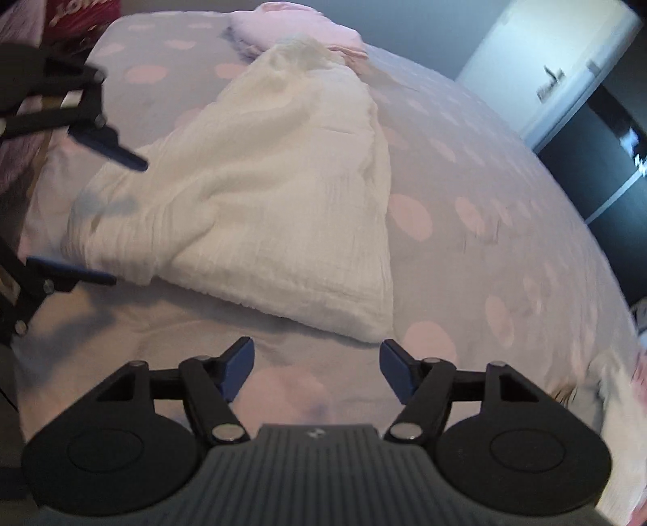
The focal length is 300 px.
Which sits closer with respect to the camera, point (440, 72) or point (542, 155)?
point (542, 155)

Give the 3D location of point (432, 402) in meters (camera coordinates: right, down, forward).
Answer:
(0.028, 0.032, 0.066)

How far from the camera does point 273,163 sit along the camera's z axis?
261 mm

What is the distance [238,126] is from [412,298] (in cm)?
23.6

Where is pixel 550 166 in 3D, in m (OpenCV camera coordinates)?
(1.786, -0.823, 1.715)

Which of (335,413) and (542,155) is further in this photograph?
(542,155)

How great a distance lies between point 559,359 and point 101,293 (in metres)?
0.598

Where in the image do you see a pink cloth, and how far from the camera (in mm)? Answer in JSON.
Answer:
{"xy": [299, 24], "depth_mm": 461}

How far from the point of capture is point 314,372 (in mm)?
220

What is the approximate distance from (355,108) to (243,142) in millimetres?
185

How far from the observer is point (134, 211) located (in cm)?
17.7

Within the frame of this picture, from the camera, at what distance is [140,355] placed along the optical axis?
0.176 metres

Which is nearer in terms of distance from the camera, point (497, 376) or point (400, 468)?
point (400, 468)

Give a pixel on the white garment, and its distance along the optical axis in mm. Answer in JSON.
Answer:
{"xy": [282, 194], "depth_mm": 244}

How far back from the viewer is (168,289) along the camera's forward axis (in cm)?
20.7

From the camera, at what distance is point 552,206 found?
2.578ft

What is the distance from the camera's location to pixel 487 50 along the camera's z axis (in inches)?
70.05

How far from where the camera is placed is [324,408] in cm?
20.7

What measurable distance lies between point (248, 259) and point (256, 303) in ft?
0.102
